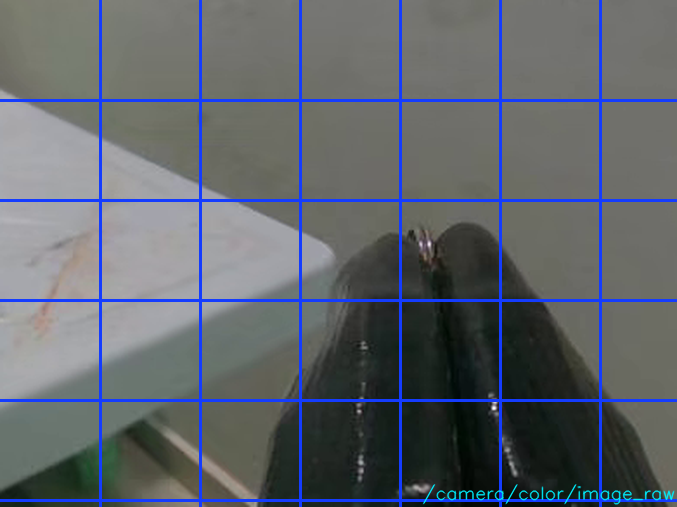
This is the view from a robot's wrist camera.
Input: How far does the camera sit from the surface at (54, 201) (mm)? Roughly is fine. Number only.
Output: 442
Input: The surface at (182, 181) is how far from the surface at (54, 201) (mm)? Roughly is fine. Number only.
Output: 79
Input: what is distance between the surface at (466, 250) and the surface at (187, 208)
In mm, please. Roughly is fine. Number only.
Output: 358
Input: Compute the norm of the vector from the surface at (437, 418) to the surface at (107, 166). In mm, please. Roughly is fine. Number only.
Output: 467
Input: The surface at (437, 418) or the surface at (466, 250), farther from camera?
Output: surface at (466, 250)
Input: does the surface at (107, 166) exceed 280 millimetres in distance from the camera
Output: Yes
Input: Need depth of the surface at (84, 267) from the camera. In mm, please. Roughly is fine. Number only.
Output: 364
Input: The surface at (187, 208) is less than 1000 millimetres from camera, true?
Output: Yes
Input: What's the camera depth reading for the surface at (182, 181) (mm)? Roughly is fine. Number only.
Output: 470
